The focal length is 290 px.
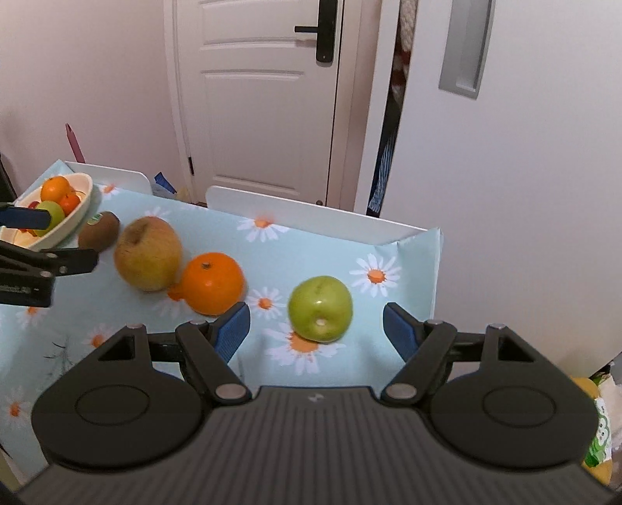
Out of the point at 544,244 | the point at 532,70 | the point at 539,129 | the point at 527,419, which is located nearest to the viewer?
the point at 527,419

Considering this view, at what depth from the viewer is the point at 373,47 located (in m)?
0.865

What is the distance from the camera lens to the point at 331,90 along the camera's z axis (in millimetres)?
1019

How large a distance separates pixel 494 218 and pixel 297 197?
1.134m

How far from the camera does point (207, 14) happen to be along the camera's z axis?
0.892m

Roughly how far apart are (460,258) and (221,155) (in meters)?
1.260

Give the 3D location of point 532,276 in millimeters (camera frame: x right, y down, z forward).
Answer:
(357, 63, 373)

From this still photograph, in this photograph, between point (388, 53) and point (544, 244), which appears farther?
point (544, 244)

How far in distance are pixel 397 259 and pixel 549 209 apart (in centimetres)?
24.1

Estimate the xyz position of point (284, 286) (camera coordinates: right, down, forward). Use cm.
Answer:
(-2.9, 4.6, 27.7)

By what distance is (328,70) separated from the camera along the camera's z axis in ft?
3.179

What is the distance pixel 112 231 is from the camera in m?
0.294

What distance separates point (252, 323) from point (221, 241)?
4.49 inches

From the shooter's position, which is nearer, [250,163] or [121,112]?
[121,112]

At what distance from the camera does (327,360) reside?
0.222 metres

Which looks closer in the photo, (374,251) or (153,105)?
(374,251)

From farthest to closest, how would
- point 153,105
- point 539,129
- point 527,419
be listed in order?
point 153,105, point 539,129, point 527,419

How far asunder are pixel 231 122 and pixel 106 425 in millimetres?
1361

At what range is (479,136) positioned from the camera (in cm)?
27.7

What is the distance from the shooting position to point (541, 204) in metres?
0.297

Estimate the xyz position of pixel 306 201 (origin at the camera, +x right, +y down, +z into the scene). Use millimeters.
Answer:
(-38, -181, 1408)

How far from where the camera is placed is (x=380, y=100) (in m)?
0.288

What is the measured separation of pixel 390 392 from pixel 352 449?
19mm
